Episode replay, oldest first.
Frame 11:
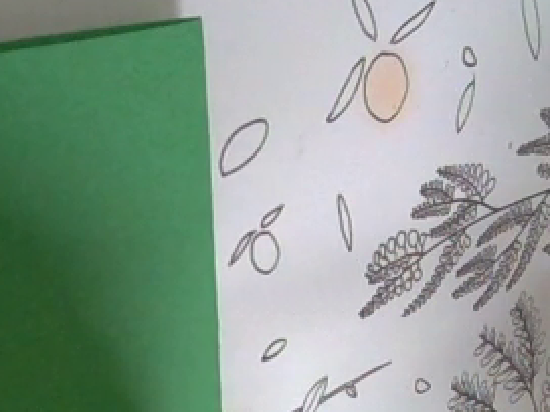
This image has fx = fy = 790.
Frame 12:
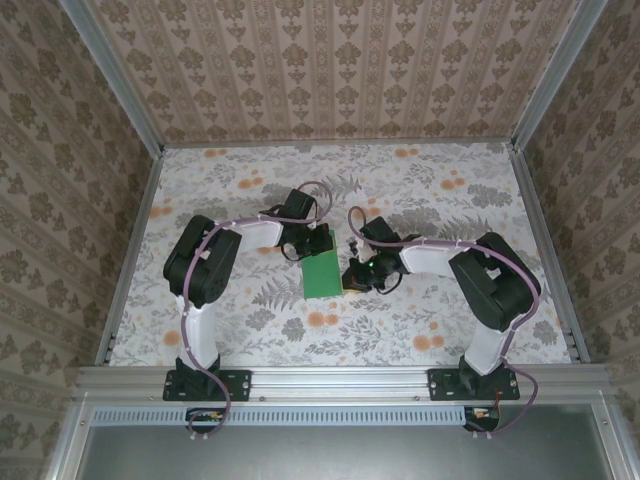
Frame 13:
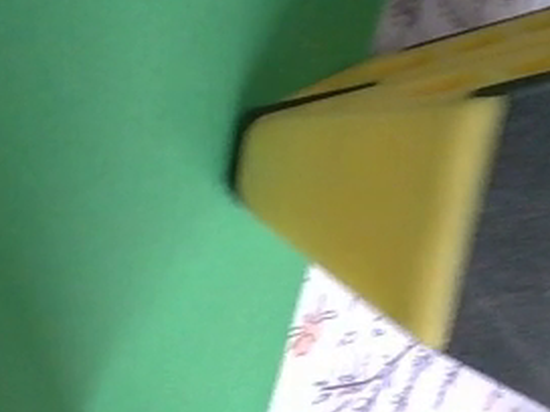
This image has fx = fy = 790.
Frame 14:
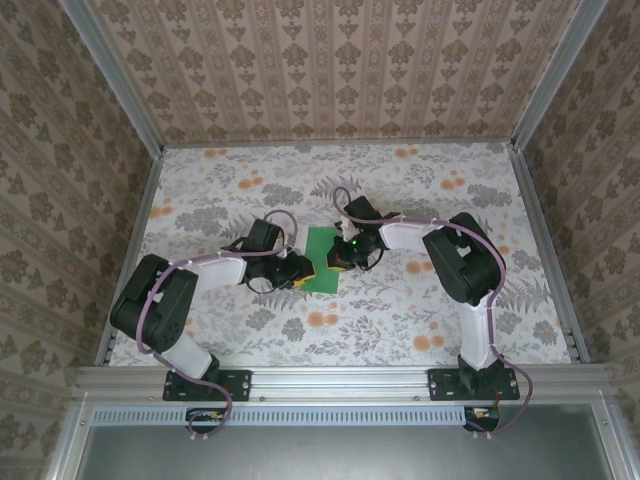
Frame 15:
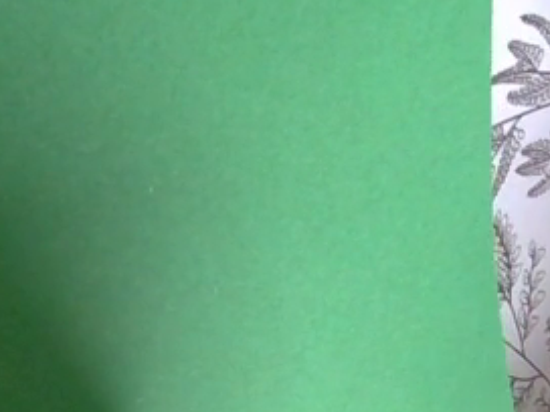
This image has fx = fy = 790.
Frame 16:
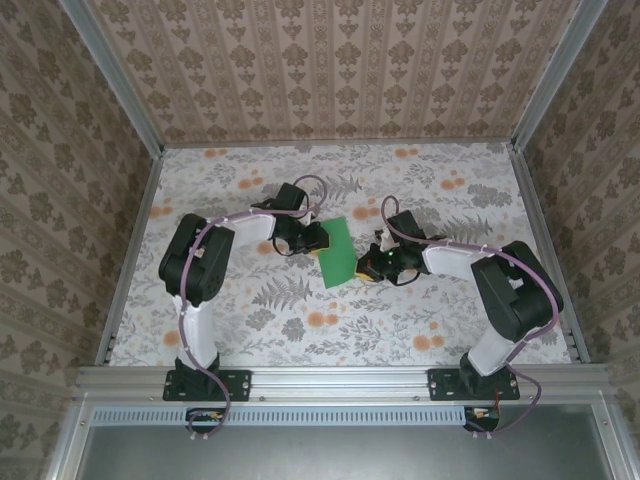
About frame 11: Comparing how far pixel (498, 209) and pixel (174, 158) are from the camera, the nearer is pixel (174, 158).
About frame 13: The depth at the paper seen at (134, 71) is 103 mm.
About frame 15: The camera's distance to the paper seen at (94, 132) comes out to 86 mm.
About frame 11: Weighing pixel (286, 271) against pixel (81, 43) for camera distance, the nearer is pixel (81, 43).
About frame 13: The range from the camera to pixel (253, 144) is 124 mm.
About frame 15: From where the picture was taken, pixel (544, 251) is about 177 mm away.
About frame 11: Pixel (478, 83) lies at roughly 123 mm from the camera.
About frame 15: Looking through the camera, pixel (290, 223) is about 110 mm away.
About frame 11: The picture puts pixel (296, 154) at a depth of 98 mm.
